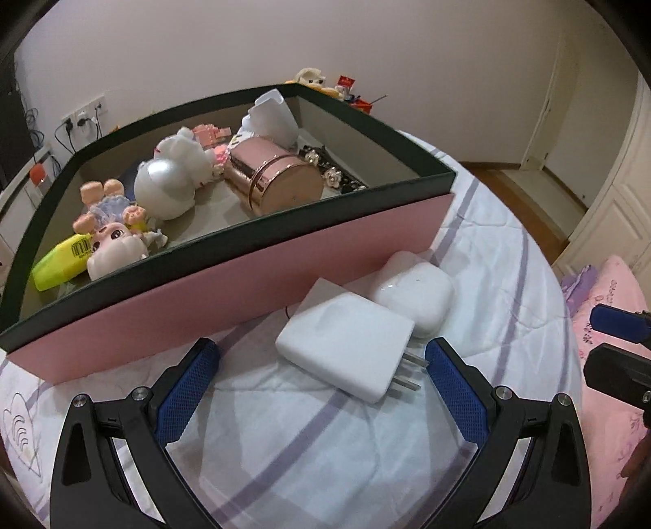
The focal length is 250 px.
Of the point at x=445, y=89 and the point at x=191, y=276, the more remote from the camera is the point at x=445, y=89.
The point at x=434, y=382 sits 0.10 m from the camera.
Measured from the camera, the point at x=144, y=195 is 0.13 m away.
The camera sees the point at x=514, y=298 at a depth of 0.13 m.
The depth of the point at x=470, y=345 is 0.11 m.
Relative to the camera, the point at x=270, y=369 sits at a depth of 0.11 m.
